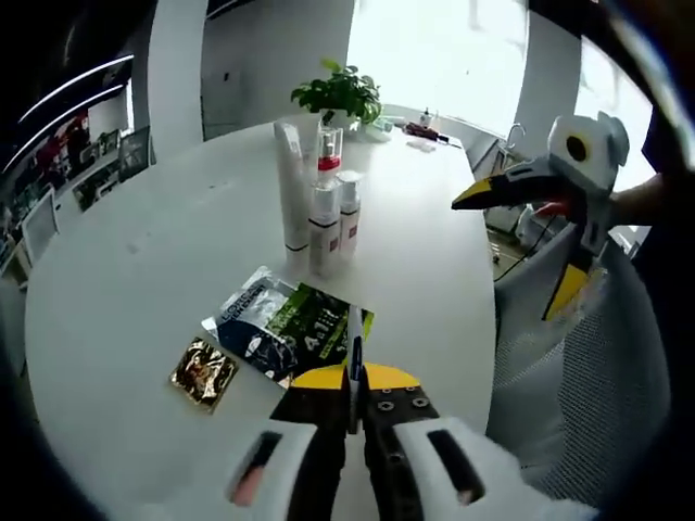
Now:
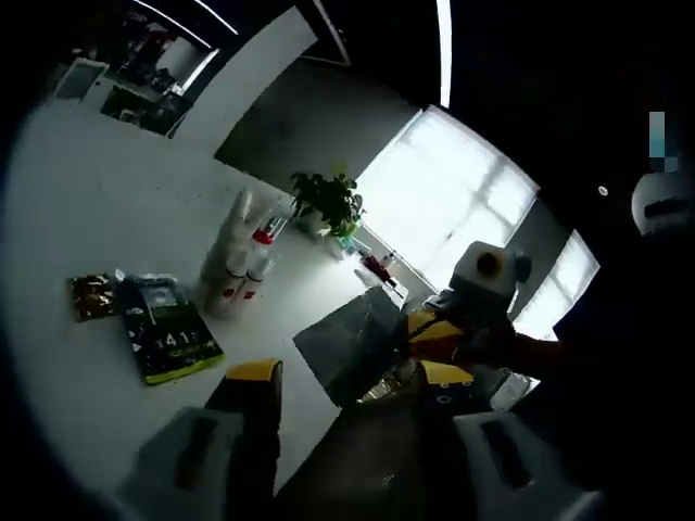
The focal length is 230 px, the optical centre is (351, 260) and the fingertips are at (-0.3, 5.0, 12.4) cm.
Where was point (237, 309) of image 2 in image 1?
[347, 253]
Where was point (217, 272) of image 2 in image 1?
[308, 233]
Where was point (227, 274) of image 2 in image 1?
[319, 227]
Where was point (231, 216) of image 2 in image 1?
[285, 164]
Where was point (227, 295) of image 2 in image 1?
[333, 248]
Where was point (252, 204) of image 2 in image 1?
[299, 135]
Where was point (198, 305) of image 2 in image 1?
[306, 280]
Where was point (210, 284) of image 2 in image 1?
[310, 251]
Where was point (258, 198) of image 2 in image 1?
[300, 125]
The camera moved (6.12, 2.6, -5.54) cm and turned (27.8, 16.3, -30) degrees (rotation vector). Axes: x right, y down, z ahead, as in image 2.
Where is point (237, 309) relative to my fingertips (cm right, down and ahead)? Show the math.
Match in image 1: (347, 253)
Lens distortion: too large to triangulate
Depth ~ 31.2 cm
Right of the camera ~ -17.4 cm
Down from the camera ~ 7.4 cm
From the fingertips = (right, down, depth) - fingertips = (-17.4, 7.4, 31.2) - (-0.3, 5.0, 12.4) = (-17.1, 2.4, 18.8) cm
Between the fingers? no
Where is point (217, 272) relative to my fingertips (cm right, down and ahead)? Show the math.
Match in image 1: (308, 233)
Lens distortion: too large to triangulate
Depth ~ 27.4 cm
Right of the camera ~ -18.2 cm
Down from the camera ~ 1.6 cm
From the fingertips = (right, down, depth) - fingertips = (-18.2, 1.6, 27.4) - (-0.3, 5.0, 12.4) = (-17.9, -3.4, 15.0) cm
Between the fingers? no
